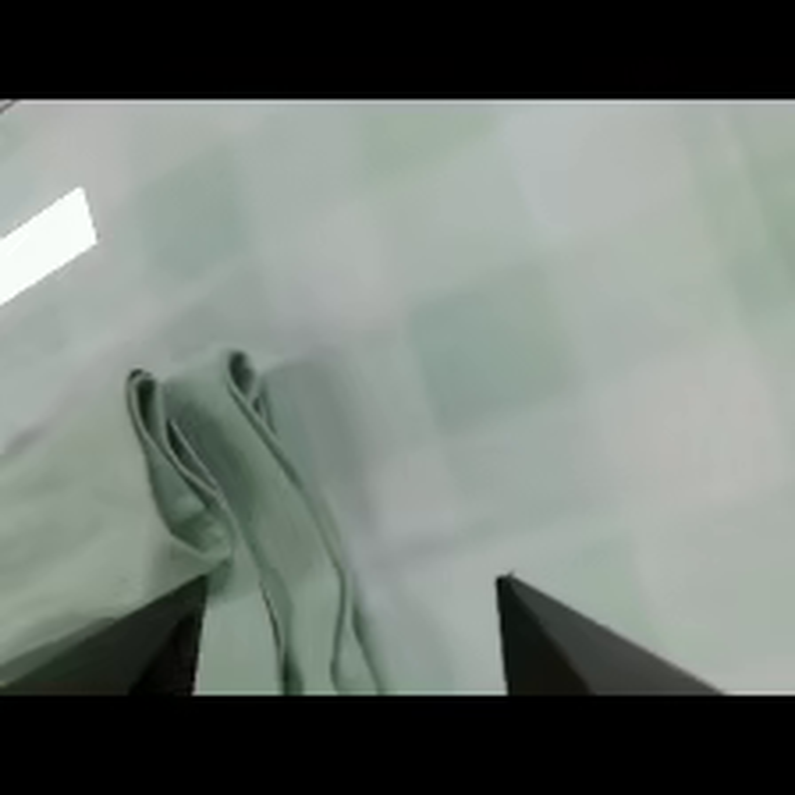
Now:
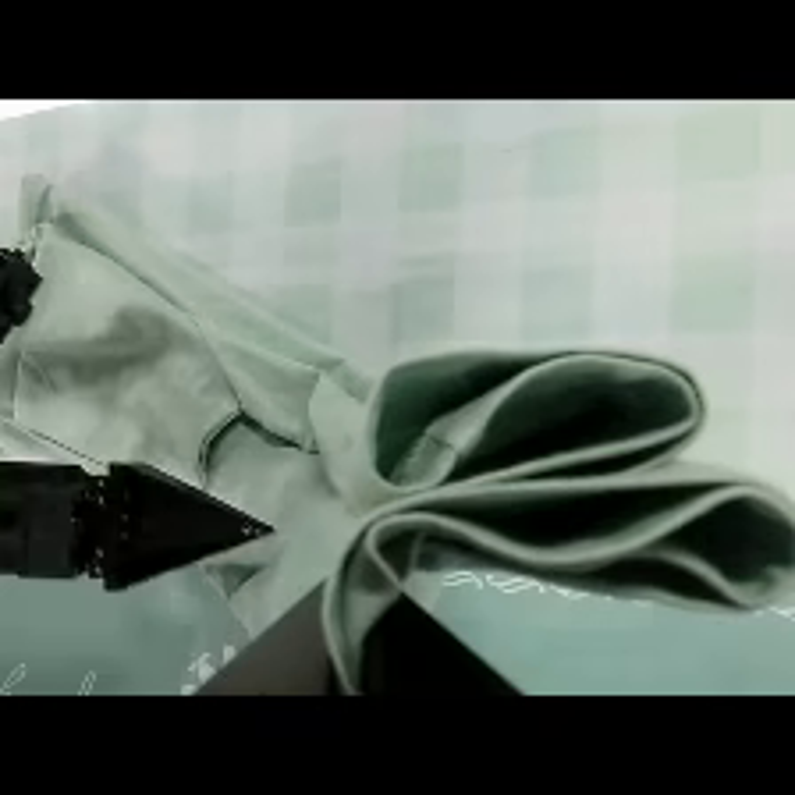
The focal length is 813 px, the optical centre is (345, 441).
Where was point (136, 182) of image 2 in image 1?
out of view
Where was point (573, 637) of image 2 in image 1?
out of view
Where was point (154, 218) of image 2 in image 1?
out of view
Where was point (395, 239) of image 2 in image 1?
out of view
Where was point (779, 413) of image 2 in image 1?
out of view
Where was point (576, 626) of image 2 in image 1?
out of view
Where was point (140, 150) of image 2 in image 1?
out of view
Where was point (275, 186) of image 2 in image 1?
out of view
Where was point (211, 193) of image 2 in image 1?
out of view
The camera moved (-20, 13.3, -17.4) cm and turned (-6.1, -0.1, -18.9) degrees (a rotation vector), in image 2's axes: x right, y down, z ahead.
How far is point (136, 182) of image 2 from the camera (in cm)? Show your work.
In image 1: out of view, so can't triangulate
Estimated depth: about 58.2 cm
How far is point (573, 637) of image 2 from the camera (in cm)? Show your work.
In image 1: out of view, so can't triangulate
Estimated depth: about 42.5 cm
